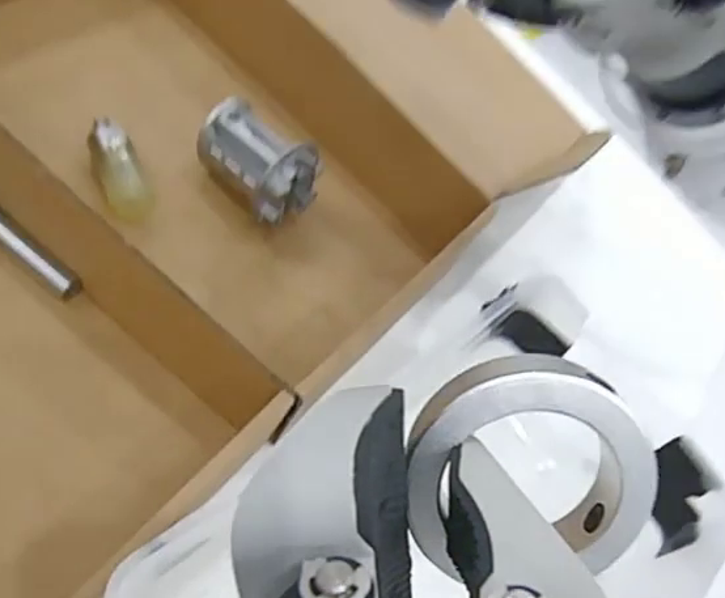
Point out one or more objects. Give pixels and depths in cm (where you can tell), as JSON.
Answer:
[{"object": "metal ring", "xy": [529, 458]}, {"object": "ribbed metal cylinder", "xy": [257, 157], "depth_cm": 40.5}]

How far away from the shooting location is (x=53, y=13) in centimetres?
46.1

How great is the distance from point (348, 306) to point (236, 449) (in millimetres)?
168

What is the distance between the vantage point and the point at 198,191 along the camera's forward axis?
1.408 ft

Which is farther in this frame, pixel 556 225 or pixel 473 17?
pixel 473 17

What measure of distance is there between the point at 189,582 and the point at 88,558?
0.157ft

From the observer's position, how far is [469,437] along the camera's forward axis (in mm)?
131

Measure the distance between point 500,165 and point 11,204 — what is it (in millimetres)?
362

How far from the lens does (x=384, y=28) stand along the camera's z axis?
582mm

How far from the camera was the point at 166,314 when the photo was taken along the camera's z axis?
327 mm

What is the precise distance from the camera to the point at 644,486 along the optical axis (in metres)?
0.13

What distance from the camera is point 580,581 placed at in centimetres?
8.9

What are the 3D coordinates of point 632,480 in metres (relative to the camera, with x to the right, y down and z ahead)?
(0.059, 0.039, 0.129)

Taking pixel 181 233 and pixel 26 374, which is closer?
pixel 26 374

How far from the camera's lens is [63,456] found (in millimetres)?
310

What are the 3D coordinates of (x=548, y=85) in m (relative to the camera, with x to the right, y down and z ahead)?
(0.183, -0.206, 0.654)

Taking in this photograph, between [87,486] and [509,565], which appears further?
[87,486]

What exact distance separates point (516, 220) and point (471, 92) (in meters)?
0.13
